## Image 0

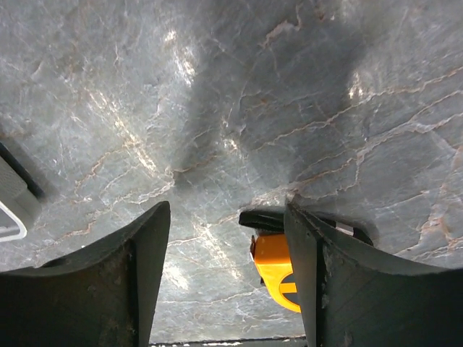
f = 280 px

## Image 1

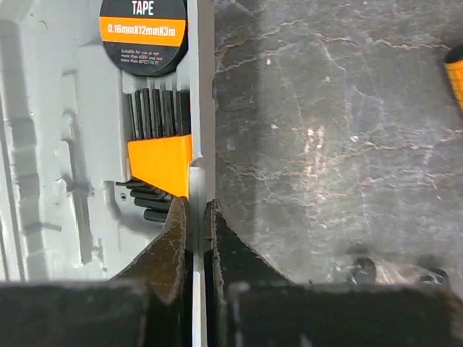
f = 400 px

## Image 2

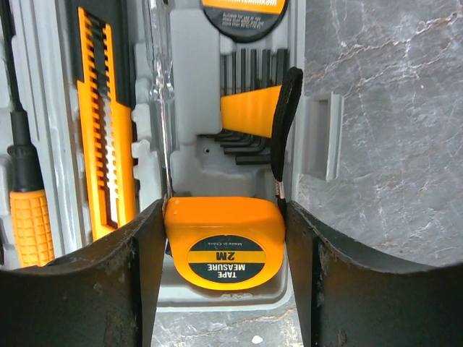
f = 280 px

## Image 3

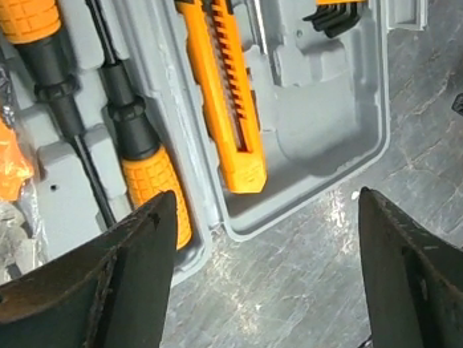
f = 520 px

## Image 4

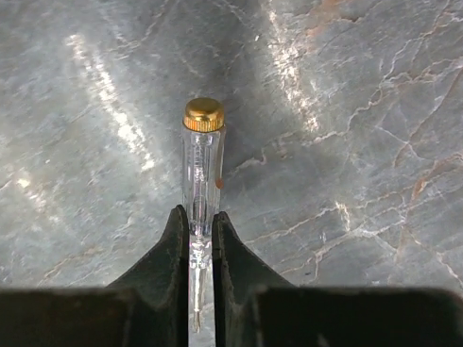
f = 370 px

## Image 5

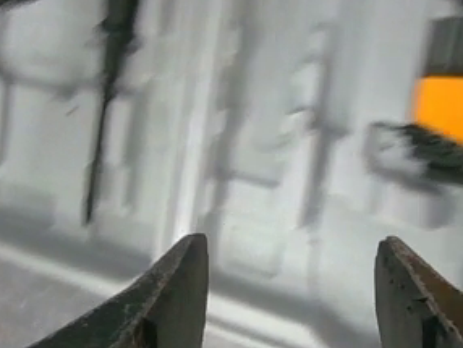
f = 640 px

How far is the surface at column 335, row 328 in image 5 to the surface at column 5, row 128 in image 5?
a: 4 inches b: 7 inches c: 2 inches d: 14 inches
b
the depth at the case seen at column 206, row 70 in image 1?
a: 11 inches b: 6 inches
b
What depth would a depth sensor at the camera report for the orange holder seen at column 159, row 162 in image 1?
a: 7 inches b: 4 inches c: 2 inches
a
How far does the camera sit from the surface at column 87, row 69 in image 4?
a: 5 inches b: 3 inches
a
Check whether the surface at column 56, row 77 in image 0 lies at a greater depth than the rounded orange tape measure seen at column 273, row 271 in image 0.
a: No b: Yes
a
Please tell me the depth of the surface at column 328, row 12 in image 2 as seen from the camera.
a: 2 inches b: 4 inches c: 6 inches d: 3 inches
c
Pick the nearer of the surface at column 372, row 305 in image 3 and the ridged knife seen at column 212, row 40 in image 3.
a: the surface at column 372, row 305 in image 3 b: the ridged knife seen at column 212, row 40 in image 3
a
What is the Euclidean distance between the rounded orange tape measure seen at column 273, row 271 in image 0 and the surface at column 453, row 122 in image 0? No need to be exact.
4 inches
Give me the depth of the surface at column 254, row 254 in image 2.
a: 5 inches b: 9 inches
a
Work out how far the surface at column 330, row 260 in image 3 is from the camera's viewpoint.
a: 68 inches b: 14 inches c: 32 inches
b
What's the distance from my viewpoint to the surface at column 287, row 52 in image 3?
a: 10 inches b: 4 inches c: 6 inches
a
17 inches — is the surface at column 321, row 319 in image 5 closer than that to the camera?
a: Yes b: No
a
